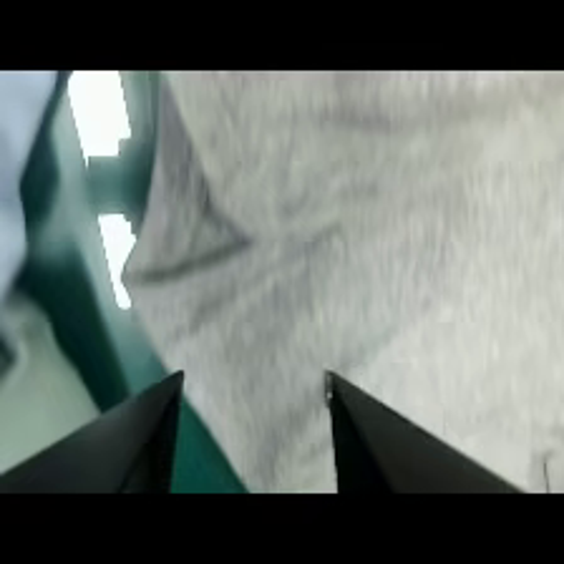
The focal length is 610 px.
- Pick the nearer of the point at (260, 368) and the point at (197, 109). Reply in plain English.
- Between the point at (197, 109) and the point at (260, 368), the nearer to the camera turns out to be the point at (197, 109).
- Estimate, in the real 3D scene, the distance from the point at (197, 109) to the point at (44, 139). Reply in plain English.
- A string stretched from the point at (197, 109) to the point at (44, 139) would measure 2.2 in.
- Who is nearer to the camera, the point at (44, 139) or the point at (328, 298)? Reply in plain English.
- In the comparison between the point at (44, 139) and the point at (328, 298), the closer to the camera is the point at (44, 139).
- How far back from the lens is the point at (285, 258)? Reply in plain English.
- The point at (285, 258) sits 9.6 in from the camera.
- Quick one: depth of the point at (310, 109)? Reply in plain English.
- Looking through the camera, the point at (310, 109) is about 8.8 in away.
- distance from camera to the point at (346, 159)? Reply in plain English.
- The point at (346, 159) sits 9.1 in from the camera.
